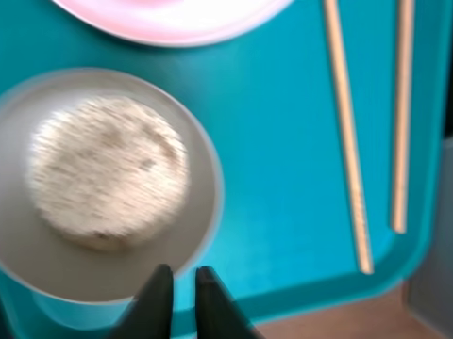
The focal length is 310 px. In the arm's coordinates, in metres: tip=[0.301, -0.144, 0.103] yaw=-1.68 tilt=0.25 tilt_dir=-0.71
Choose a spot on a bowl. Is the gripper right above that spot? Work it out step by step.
Bowl: pixel (77, 274)
Spot straight below the gripper: (161, 189)
Gap right in the picture ~ -0.048 m
Gap up in the picture ~ -0.045 m
Picture right, in the arm's axes = (cos(yaw), sin(yaw)) = (cos(-1.68), sin(-1.68)) = (-0.109, -0.994)
Picture up, in the arm's axes = (-sin(yaw), cos(yaw)) = (0.994, -0.109)
Move = gap right * picture right + gap up * picture up = -0.048 * (-0.109, -0.994) + (-0.045) * (0.994, -0.109) = (-0.039, 0.053) m
New position = tip + move = (0.301, -0.144) + (-0.039, 0.053) = (0.262, -0.091) m
Distance to move = sqrt((-0.039)**2 + 0.053**2) = 0.066 m
Lined up (within 0.02 m)? 0.066 >= 0.02, so no
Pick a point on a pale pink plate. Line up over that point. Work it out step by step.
Pale pink plate: pixel (159, 23)
Spot straight below the gripper: (161, 189)
Gap right in the picture ~ 0.001 m
Gap up in the picture ~ 0.093 m
Picture right, in the arm's axes = (cos(yaw), sin(yaw)) = (cos(-1.68), sin(-1.68)) = (-0.109, -0.994)
Picture up, in the arm's axes = (-sin(yaw), cos(yaw)) = (0.994, -0.109)
Move = gap right * picture right + gap up * picture up = 0.001 * (-0.109, -0.994) + 0.093 * (0.994, -0.109) = (0.092, -0.011) m
New position = tip + move = (0.301, -0.144) + (0.092, -0.011) = (0.393, -0.155) m
Distance to move = sqrt(0.092**2 + (-0.011)**2) = 0.093 m
Lined up before the move (within 0.02 m)? 0.093 >= 0.02, so no
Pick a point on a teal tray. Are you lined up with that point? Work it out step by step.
Teal tray: pixel (250, 83)
Spot straight below the gripper: (161, 189)
Gap right in the picture ~ 0.058 m
Gap up in the picture ~ 0.063 m
Picture right, in the arm's axes = (cos(yaw), sin(yaw)) = (cos(-1.68), sin(-1.68)) = (-0.109, -0.994)
Picture up, in the arm's axes = (-sin(yaw), cos(yaw)) = (0.994, -0.109)
Move = gap right * picture right + gap up * picture up = 0.058 * (-0.109, -0.994) + 0.063 * (0.994, -0.109) = (0.056, -0.065) m
New position = tip + move = (0.301, -0.144) + (0.056, -0.065) = (0.357, -0.209) m
Distance to move = sqrt(0.056**2 + (-0.065)**2) = 0.086 m
Lined up (within 0.02 m)? 0.086 >= 0.02, so no
